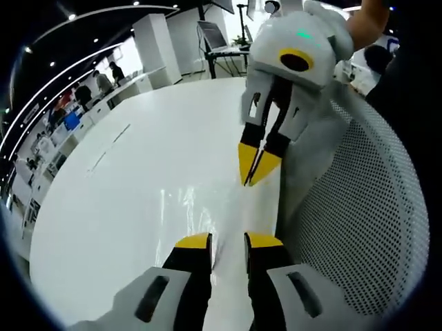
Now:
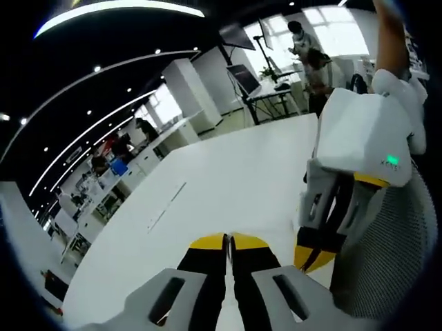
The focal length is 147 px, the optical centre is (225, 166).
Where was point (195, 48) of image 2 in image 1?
[175, 6]
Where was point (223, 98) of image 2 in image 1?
[188, 58]
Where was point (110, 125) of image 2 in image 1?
[69, 78]
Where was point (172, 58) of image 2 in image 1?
[147, 12]
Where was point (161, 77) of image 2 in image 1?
[131, 30]
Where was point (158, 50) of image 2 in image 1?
[137, 2]
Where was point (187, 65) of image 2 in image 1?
[161, 20]
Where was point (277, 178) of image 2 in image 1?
[220, 120]
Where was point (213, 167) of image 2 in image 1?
[159, 111]
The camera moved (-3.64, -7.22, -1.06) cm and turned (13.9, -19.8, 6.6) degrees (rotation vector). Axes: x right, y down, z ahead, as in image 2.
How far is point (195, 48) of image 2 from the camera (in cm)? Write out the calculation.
Same point in image 1: (175, 6)
Lens distortion: too large to triangulate
Estimated depth ≈ 369.4 cm
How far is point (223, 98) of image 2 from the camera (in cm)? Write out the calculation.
Same point in image 1: (188, 58)
Lens distortion: too large to triangulate
Estimated depth ≈ 487.0 cm
